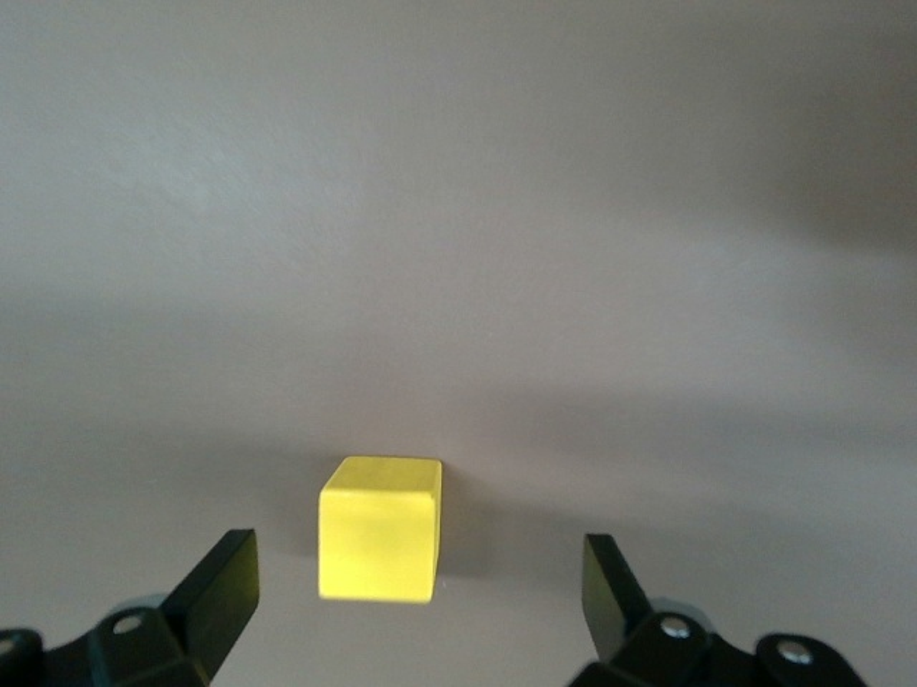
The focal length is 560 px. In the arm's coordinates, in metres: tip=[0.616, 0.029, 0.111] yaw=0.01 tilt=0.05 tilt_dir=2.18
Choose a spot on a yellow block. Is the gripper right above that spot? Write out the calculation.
Yellow block: pixel (380, 530)
Going straight down, the gripper lands at: (445, 448)
Offset right in the image ≈ -0.025 m
Offset up in the image ≈ -0.023 m
Image right, in the arm's axes = (cos(yaw), sin(yaw)) = (cos(0.01), sin(0.01)) = (1.000, 0.010)
Image up, in the arm's axes = (-sin(yaw), cos(yaw)) = (-0.010, 1.000)
Move = offset right * image right + offset up * image up = -0.025 * (1.000, 0.010) + (-0.023) * (-0.010, 1.000) = (-0.025, -0.023) m
Goal = tip + move = (0.616, 0.029) + (-0.025, -0.023) = (0.591, 0.006) m
Length of the move = sqrt((-0.025)^2 + (-0.023)^2) = 0.034 m
Lined up (within 0.02 m)? 0.034 >= 0.02, so no
